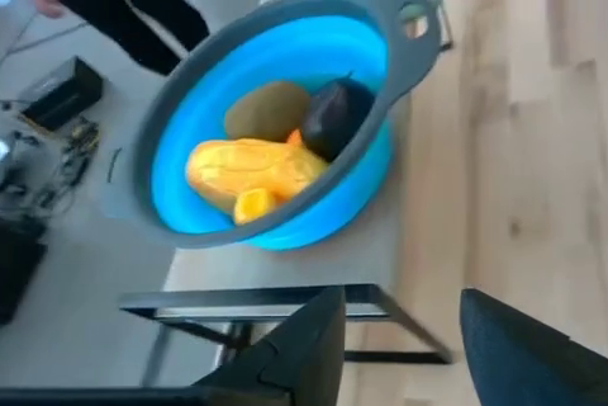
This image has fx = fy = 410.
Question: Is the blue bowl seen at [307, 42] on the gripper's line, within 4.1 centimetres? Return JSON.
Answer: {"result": false}

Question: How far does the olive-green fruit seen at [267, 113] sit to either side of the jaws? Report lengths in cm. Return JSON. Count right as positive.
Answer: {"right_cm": -8.2}

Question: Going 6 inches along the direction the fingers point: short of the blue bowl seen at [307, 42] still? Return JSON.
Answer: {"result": true}

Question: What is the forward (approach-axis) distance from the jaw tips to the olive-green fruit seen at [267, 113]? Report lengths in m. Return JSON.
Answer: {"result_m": 0.210}

